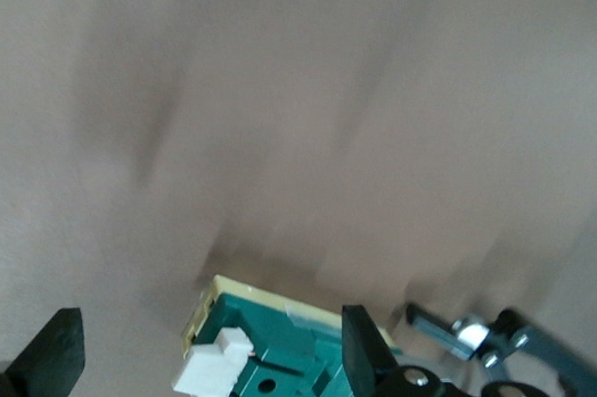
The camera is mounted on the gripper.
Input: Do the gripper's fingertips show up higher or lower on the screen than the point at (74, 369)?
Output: Higher
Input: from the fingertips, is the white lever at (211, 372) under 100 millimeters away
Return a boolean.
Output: True
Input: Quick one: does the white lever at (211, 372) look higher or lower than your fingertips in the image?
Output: Lower
